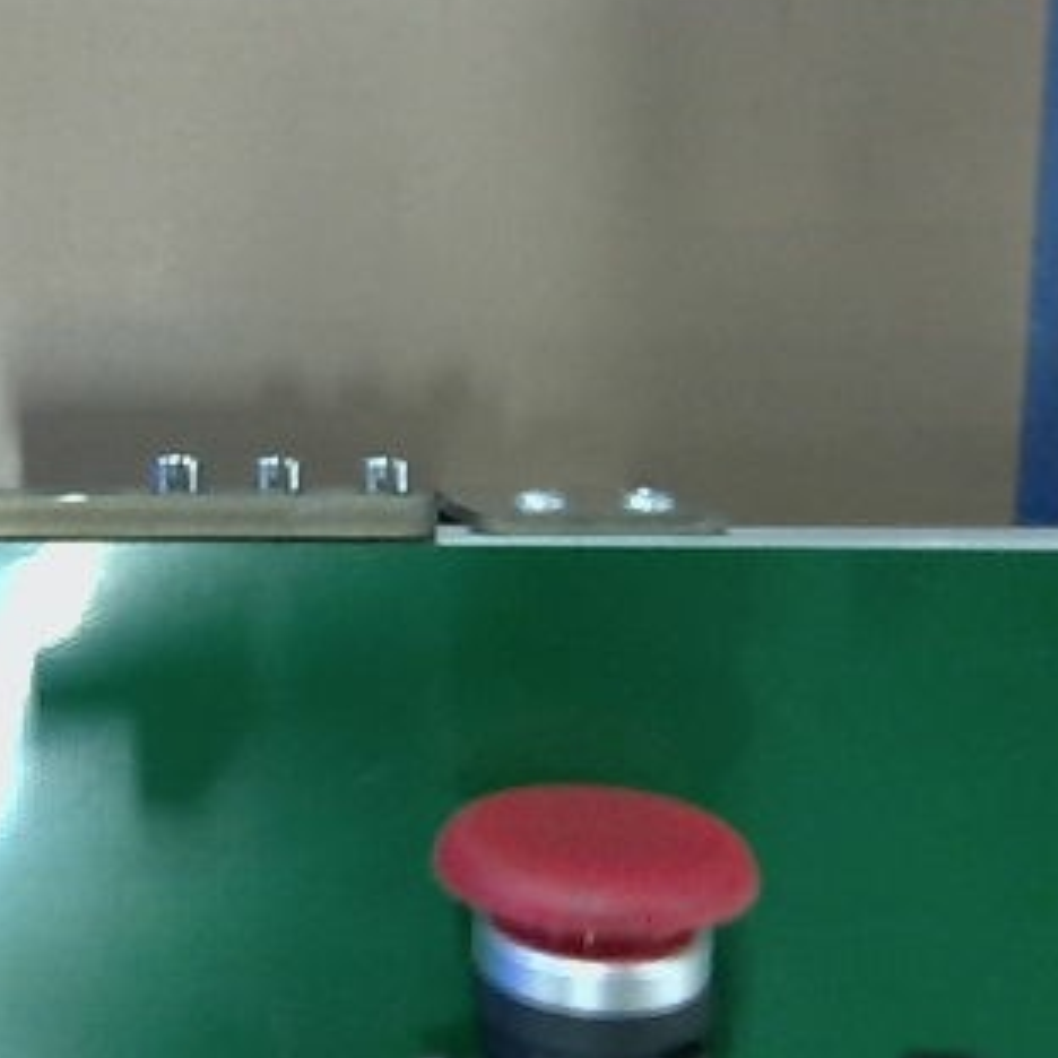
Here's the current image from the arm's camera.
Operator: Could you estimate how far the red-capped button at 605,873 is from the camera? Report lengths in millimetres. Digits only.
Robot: 207
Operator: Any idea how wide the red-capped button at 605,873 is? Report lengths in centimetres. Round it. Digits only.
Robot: 2
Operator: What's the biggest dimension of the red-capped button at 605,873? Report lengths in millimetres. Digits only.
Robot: 43
